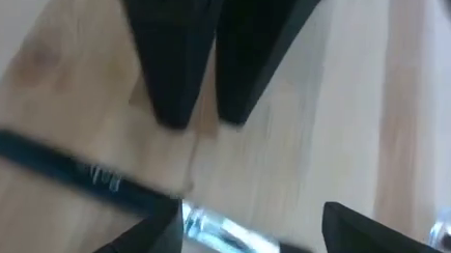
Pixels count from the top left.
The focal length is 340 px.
Tell me the up/down offset of the ferrule at <235, 239> relative to the end effector's line of sight in the wrist image. [cm] A rough figure will do.
down by 2 cm
